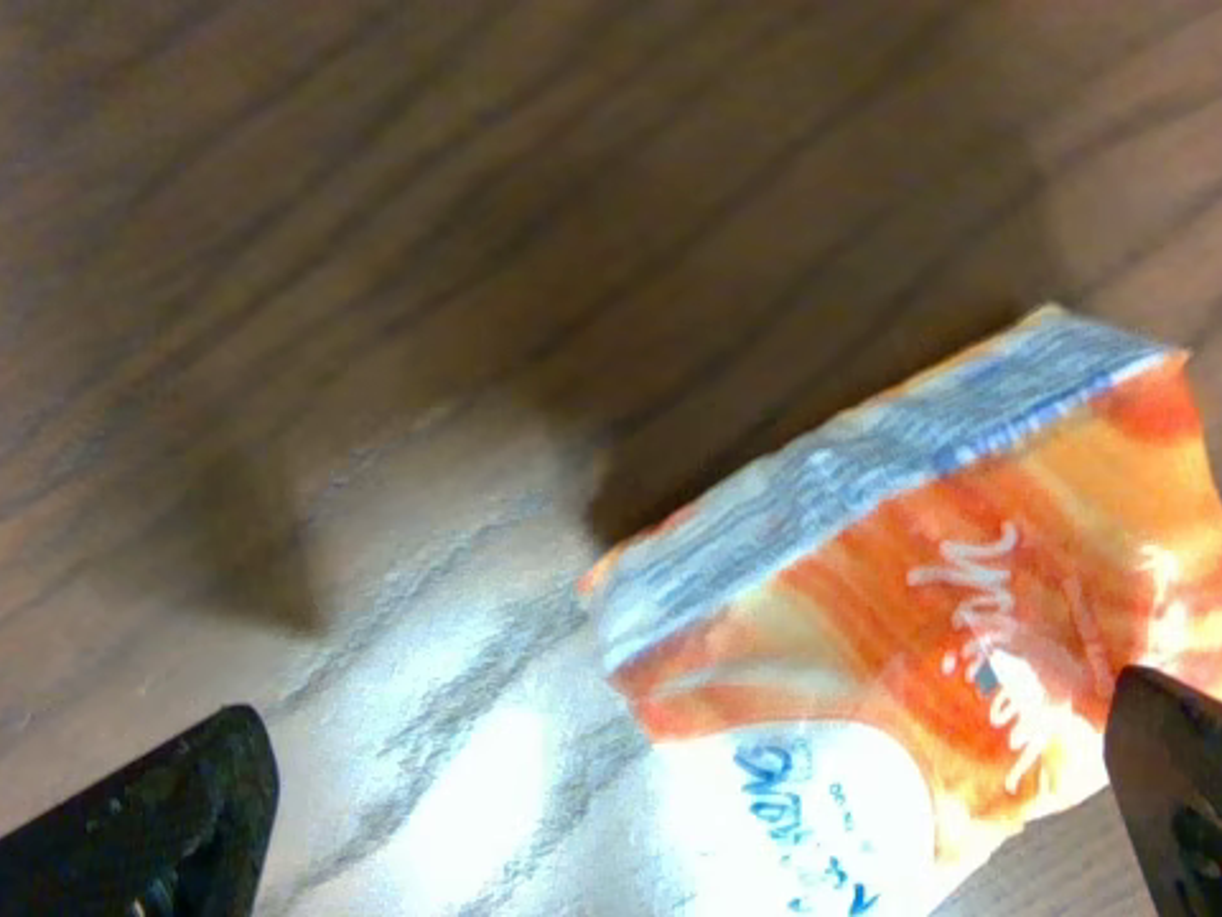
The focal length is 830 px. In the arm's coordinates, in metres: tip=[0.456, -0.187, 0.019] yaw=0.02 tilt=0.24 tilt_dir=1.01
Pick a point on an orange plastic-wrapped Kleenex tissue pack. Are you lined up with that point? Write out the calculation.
Orange plastic-wrapped Kleenex tissue pack: at (874, 622)
Spot straight below the gripper: (665, 758)
Gap right in the image ~ 0.021 m
Gap up in the image ~ 0.019 m
Image right, in the arm's axes = (cos(yaw), sin(yaw)) = (cos(0.02), sin(0.02)) = (1.000, 0.020)
Image up, in the arm's axes = (-sin(yaw), cos(yaw)) = (-0.020, 1.000)
Move = gap right * image right + gap up * image up = 0.021 * (1.000, 0.020) + 0.019 * (-0.020, 1.000) = (0.021, 0.019) m
Goal = tip + move = (0.456, -0.187) + (0.021, 0.019) = (0.477, -0.168) m
Distance to move = sqrt(0.021**2 + 0.019**2) = 0.028 m
Lined up (within 0.02 m)? 0.028 >= 0.02, so no
